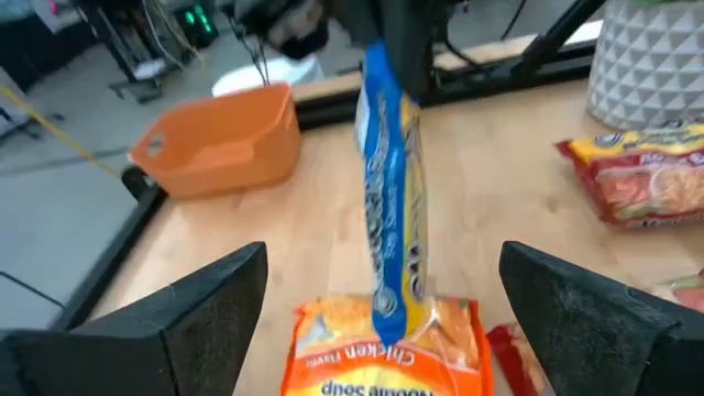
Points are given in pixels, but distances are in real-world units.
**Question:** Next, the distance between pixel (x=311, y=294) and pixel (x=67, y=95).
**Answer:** approx. 5.51 m

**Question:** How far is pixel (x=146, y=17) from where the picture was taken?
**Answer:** approx. 3.90 m

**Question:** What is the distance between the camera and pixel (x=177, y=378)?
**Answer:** approx. 0.06 m

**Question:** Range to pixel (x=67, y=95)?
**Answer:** approx. 4.34 m

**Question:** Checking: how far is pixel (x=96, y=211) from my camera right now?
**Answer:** approx. 2.19 m

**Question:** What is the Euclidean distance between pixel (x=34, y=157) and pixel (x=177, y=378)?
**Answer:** approx. 4.13 m

